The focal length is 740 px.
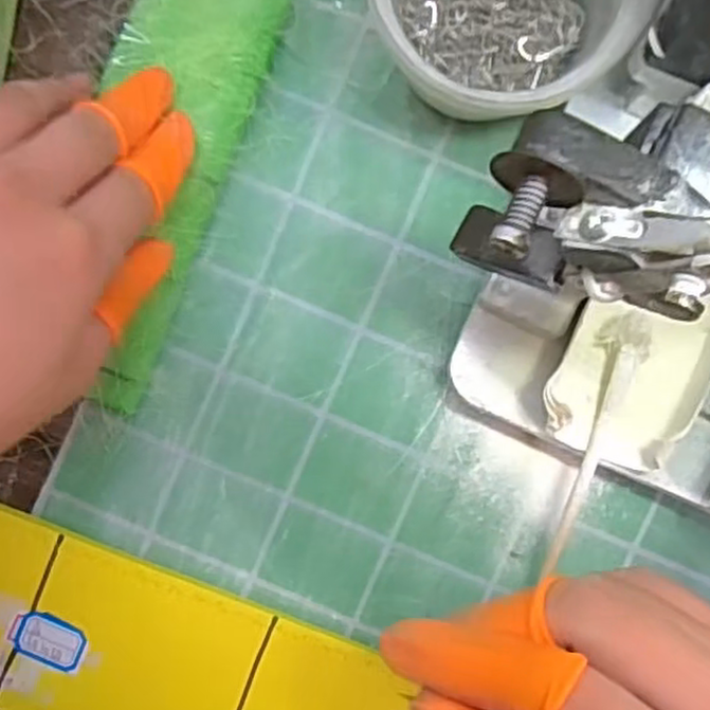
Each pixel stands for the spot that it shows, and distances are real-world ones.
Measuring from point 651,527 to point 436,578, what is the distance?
0.09 meters

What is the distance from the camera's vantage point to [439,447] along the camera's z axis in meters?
0.32

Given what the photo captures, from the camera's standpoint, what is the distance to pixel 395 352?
32.0 centimetres

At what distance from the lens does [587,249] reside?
0.20m

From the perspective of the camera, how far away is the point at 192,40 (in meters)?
0.32

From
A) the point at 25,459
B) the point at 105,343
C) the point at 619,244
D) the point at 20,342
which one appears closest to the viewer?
the point at 619,244

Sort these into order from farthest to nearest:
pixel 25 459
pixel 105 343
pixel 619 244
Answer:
pixel 25 459 → pixel 105 343 → pixel 619 244

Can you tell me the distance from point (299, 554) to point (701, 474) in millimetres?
165

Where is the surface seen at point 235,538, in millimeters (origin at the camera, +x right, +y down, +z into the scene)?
(-52, 79, 306)

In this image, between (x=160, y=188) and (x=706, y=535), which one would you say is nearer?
(x=160, y=188)

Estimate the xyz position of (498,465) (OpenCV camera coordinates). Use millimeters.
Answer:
(60, 49, 317)

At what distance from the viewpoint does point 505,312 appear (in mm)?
296

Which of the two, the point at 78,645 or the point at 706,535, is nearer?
the point at 78,645

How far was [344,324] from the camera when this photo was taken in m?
0.32

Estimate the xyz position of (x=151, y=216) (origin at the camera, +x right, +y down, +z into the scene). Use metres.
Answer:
(-0.073, -0.046, 0.272)

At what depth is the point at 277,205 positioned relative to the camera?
325 millimetres

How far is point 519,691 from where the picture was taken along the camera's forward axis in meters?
0.17

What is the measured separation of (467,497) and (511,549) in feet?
0.10

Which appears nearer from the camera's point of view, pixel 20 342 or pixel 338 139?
pixel 20 342

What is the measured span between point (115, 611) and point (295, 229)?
176 mm

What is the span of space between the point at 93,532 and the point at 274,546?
0.258 ft

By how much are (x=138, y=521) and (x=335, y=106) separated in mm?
192

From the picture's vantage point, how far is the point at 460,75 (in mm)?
320
